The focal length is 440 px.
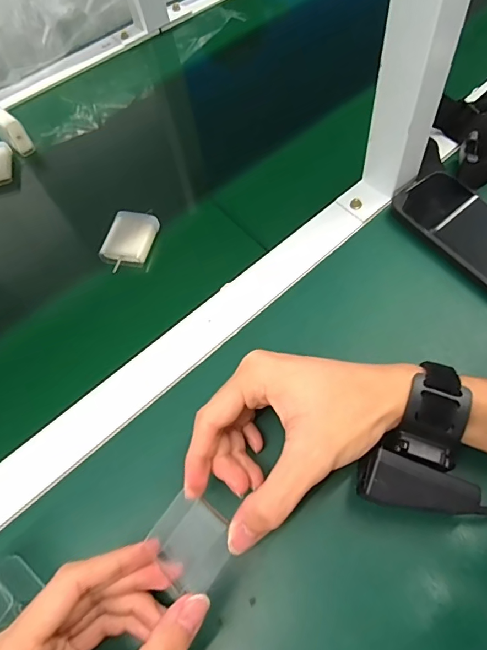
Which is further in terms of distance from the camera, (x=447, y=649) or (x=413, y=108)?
(x=413, y=108)

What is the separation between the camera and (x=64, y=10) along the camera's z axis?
0.55m

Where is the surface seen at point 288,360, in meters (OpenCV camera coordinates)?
(0.030, 0.022, 0.286)

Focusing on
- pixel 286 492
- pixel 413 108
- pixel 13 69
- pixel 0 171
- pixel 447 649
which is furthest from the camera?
pixel 13 69

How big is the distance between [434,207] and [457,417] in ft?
0.72

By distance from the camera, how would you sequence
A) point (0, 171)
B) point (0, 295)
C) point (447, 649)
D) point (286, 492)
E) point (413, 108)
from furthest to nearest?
point (0, 295) > point (0, 171) > point (413, 108) > point (447, 649) > point (286, 492)

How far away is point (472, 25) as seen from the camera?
1517 mm

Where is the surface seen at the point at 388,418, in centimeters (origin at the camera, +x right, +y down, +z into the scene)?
(8.9, 5.6, 27.2)

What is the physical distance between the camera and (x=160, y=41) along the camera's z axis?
0.63m

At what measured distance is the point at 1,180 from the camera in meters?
0.50

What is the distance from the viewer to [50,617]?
0.805 feet

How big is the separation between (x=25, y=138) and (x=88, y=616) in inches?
18.49

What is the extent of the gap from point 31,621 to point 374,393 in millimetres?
213

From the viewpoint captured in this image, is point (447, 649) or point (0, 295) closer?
point (447, 649)

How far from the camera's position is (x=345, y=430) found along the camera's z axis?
10.10 inches

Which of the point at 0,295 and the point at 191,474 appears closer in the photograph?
the point at 191,474

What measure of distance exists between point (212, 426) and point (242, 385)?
0.105 ft

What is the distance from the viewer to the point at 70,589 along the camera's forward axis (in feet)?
0.83

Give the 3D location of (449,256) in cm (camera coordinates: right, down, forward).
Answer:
(18.3, -6.1, 37.7)

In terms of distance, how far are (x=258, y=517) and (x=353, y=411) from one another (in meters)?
0.08

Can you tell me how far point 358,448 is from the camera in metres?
0.27

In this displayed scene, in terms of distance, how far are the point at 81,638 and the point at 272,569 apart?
117mm

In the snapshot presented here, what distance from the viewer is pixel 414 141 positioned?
0.37 m
